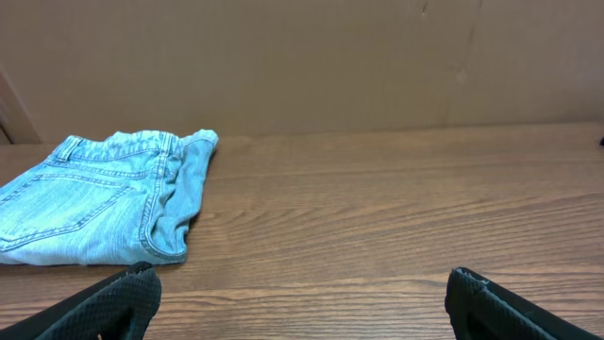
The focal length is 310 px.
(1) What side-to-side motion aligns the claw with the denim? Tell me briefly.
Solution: Roughly 9.2 inches to the left.
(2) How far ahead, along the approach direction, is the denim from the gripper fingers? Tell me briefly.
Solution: 8.8 inches.
